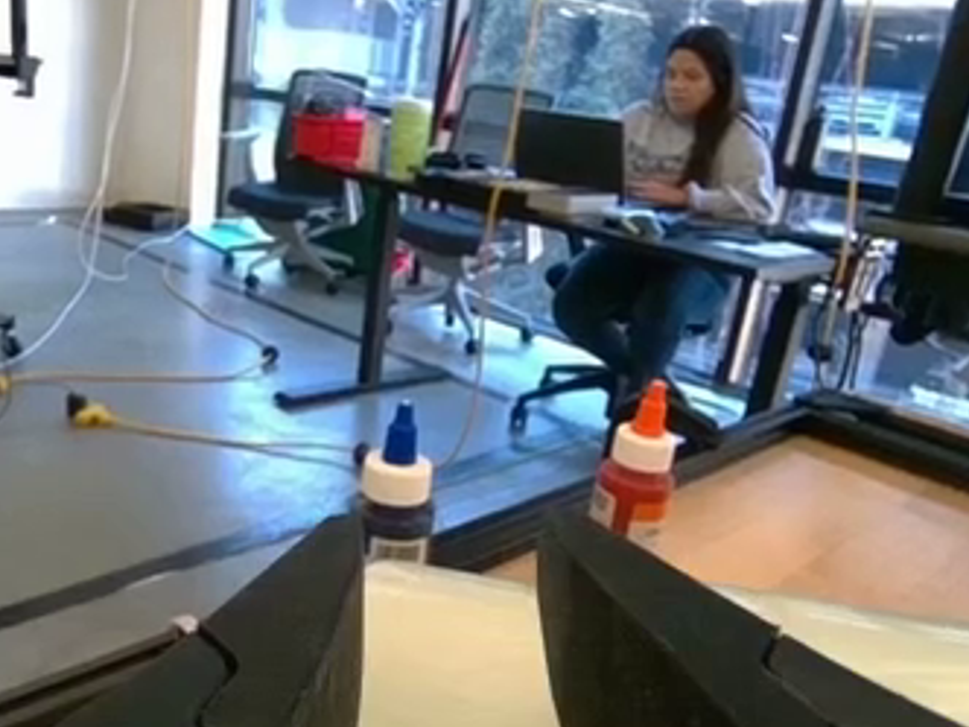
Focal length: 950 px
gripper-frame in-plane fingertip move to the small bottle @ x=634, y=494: 11.9 centimetres to the right, then 13.4 centimetres down
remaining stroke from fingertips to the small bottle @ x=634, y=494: 29.1 centimetres
